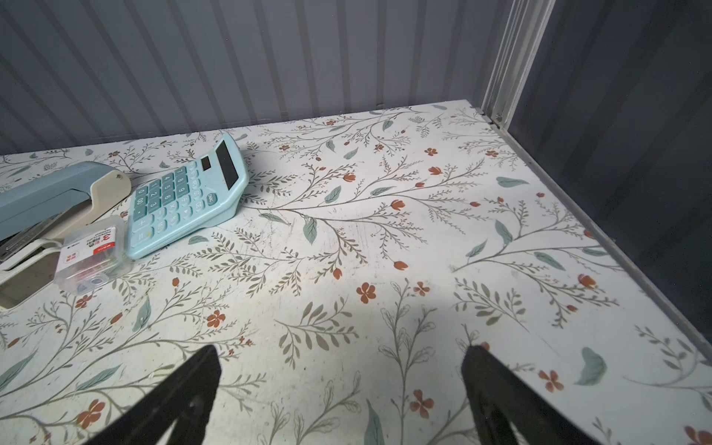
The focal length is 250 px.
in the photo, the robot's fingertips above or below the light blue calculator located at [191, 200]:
below
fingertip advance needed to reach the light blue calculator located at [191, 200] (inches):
8
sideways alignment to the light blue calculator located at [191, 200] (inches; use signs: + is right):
-7
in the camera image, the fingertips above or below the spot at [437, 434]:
above
